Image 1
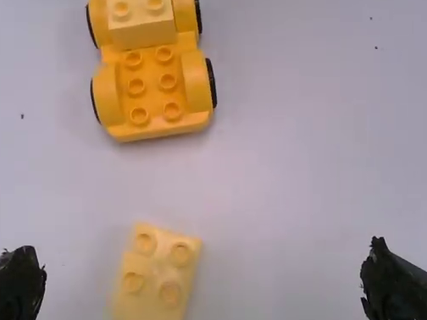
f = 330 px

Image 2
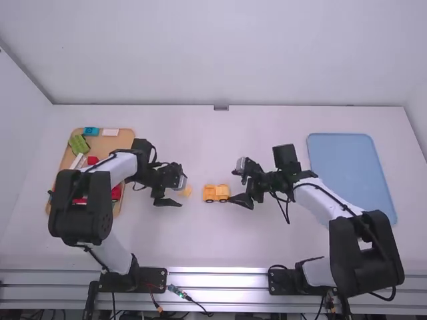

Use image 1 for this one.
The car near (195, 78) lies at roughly 6 inches from the camera.
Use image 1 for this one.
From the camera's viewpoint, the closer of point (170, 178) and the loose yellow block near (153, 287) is the loose yellow block near (153, 287).
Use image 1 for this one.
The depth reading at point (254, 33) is 8 inches.
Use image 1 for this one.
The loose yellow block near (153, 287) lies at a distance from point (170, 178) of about 2 inches.
